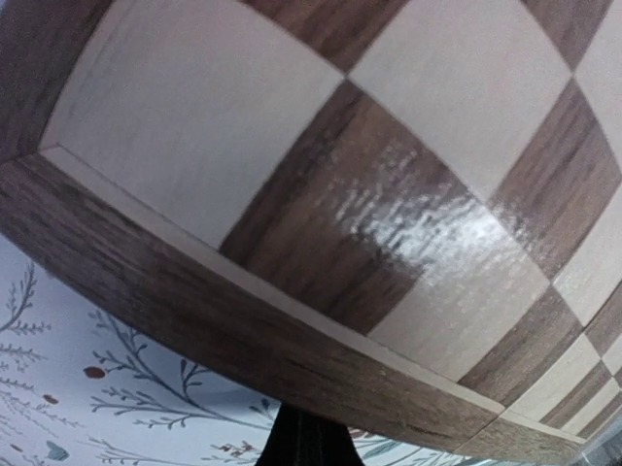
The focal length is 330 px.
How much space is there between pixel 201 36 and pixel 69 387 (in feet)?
0.399

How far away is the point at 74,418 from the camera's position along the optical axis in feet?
0.314

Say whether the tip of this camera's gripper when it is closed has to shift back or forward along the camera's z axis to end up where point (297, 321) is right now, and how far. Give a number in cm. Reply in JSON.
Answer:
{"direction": "back", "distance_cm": 4.0}

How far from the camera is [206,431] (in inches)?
3.94

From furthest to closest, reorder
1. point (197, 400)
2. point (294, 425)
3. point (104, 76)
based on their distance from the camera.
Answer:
point (197, 400)
point (294, 425)
point (104, 76)

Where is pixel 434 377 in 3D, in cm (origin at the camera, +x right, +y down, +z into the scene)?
(2.8, 3.3, 6.5)

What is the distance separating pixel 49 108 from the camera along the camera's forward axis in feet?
0.119

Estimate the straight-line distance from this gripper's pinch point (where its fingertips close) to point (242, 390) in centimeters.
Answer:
2.1

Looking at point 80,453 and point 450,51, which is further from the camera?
point 80,453

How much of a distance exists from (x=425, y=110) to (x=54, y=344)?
119 mm

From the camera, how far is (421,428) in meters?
0.075

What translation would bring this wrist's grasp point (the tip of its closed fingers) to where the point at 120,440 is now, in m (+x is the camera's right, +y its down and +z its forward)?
(-0.077, 0.035, 0.008)

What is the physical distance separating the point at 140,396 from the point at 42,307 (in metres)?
0.043

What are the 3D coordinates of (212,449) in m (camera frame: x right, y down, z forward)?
(-0.037, 0.086, 0.105)

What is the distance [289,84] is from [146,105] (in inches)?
0.77

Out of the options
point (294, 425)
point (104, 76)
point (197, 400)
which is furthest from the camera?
point (197, 400)

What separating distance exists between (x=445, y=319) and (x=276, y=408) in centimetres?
6.8

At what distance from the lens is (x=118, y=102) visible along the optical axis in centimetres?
3.8

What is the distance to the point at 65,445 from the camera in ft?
0.339

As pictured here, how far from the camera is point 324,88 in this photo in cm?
4.1

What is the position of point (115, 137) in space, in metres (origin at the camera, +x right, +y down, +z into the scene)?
(-0.027, -0.013, 0.040)

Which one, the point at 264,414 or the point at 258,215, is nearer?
the point at 258,215

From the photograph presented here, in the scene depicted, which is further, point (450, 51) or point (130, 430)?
point (130, 430)

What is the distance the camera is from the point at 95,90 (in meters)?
0.037

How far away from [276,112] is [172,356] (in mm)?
77

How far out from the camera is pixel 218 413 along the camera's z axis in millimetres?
96

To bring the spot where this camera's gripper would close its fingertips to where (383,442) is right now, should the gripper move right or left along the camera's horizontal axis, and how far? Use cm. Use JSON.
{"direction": "right", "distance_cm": 3.0}
